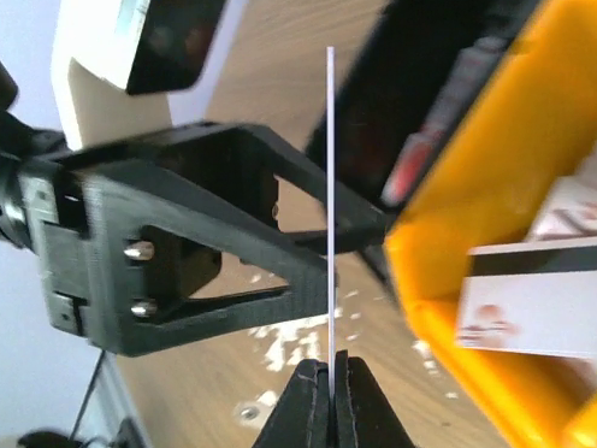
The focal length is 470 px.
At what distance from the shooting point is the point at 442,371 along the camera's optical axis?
0.889 feet

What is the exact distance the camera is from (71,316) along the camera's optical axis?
0.548ft

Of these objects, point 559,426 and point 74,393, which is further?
point 74,393

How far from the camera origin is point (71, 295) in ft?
0.541

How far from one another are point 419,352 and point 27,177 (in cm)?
23.1

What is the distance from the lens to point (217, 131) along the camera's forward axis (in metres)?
0.198

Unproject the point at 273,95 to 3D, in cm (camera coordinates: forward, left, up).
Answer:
(58.1, 3.0, 15.7)

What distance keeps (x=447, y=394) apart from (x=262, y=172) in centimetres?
16.6

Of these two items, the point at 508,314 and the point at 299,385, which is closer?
the point at 299,385

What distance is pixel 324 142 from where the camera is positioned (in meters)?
0.318

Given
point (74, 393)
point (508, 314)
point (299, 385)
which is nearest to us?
point (299, 385)

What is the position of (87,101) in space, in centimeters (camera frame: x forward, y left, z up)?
(17.1, 7.4, 4.3)

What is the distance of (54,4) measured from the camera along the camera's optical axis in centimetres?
69.5

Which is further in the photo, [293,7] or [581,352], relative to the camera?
[293,7]

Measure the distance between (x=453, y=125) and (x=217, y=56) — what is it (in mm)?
685

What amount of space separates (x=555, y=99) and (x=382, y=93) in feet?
0.426

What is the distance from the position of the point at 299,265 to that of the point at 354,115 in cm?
20.1

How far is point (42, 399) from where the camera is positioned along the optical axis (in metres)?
0.798

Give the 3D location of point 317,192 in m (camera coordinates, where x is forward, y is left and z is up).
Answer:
(0.197, -0.008, 0.013)

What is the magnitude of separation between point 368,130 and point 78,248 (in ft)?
0.725

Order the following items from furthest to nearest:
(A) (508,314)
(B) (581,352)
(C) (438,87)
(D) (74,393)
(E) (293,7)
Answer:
1. (D) (74,393)
2. (E) (293,7)
3. (C) (438,87)
4. (A) (508,314)
5. (B) (581,352)

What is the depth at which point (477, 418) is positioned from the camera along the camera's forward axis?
9.64 inches

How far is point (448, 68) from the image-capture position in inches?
12.54
